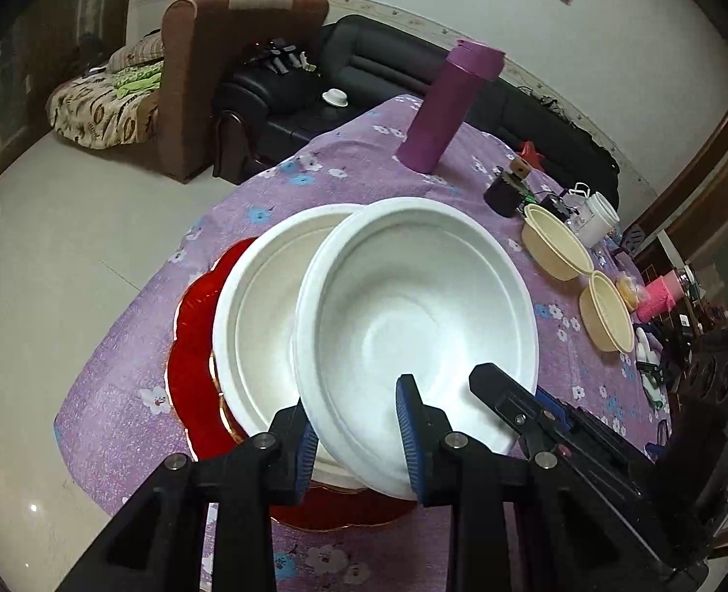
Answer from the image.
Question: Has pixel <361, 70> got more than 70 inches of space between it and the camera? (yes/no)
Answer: No.

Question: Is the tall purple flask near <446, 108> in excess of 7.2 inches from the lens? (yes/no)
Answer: Yes.

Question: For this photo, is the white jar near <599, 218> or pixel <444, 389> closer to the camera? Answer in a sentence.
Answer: Pixel <444, 389> is closer.

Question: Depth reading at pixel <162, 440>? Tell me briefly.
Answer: Looks like 5.5 inches.

